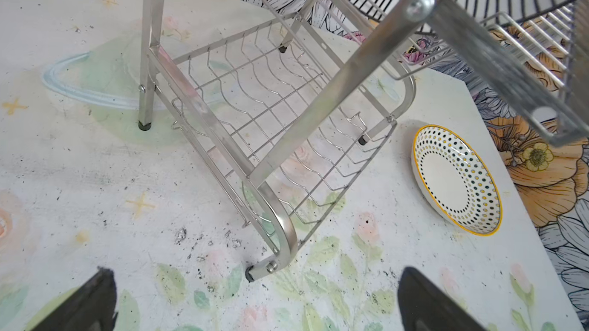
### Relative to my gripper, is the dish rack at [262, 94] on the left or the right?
My answer: right.

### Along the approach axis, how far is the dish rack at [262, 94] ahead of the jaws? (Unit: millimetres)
I'd say 409 mm.

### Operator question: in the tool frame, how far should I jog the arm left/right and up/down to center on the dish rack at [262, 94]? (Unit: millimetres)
Shift 11 mm right and 95 mm down.

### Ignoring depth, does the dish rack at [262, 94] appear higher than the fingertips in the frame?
Yes.

